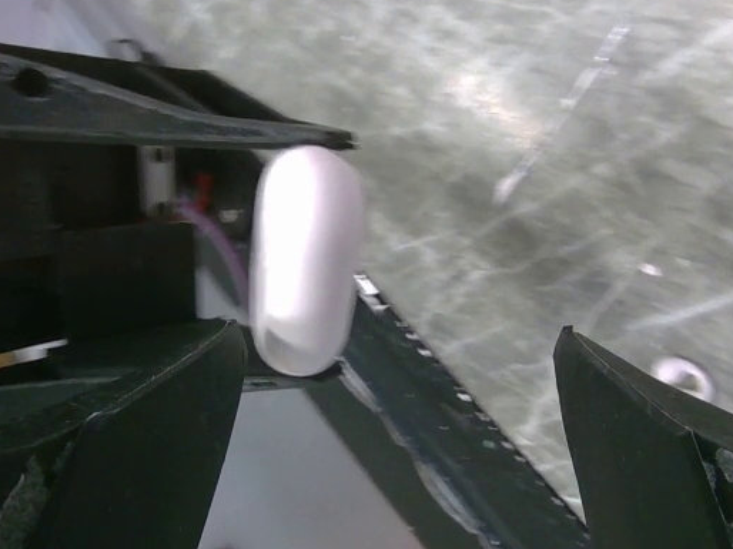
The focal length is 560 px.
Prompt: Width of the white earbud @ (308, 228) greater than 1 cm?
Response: Yes.

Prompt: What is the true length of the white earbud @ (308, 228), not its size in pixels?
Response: 6.5 cm.

